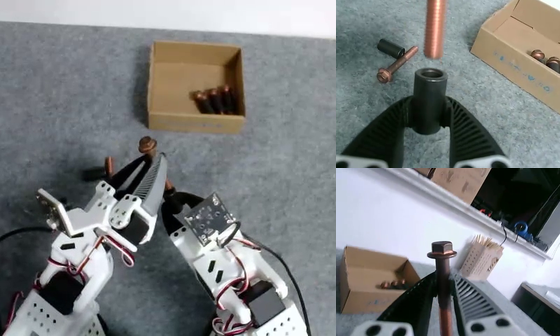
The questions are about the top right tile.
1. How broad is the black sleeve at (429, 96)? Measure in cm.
About 1.6 cm
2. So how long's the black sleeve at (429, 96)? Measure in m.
About 0.039 m
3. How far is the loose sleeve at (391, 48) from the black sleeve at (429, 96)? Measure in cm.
About 16.8 cm
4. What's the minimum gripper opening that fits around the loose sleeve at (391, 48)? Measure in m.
About 0.018 m
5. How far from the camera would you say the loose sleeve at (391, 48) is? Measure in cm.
About 26.2 cm
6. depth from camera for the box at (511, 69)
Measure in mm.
About 267 mm
